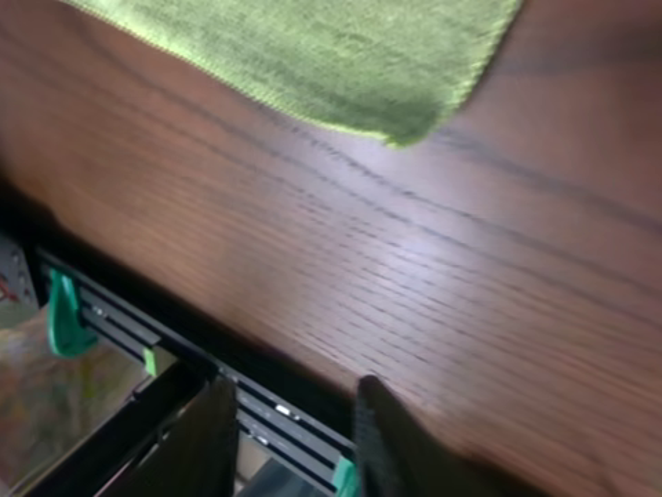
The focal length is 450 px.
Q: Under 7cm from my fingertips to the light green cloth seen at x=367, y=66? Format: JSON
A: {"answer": false}
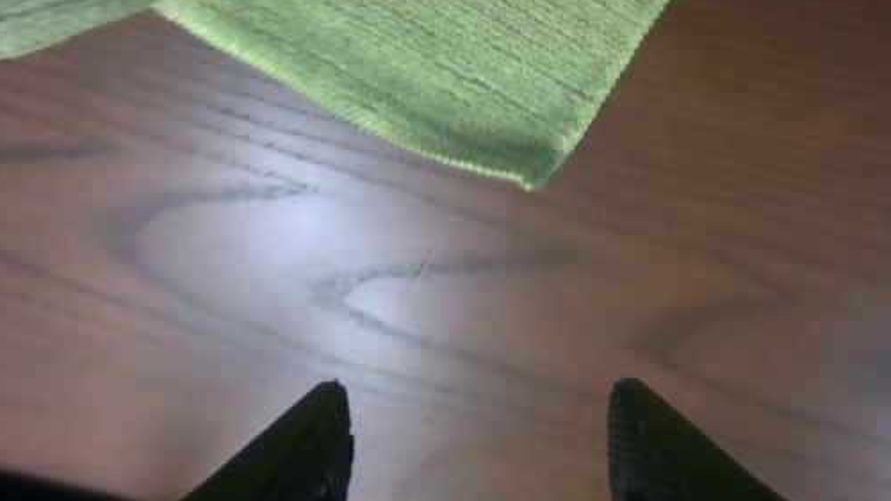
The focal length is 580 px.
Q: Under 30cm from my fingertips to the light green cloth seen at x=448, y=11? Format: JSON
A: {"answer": true}
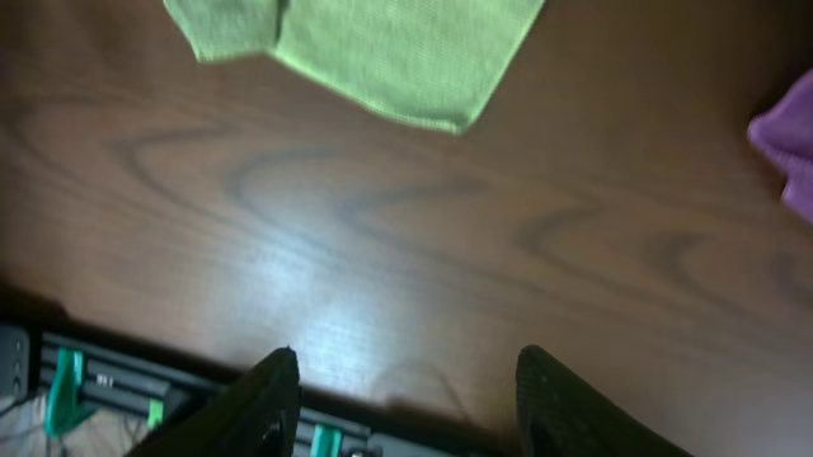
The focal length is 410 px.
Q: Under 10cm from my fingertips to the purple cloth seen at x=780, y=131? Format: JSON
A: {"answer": false}
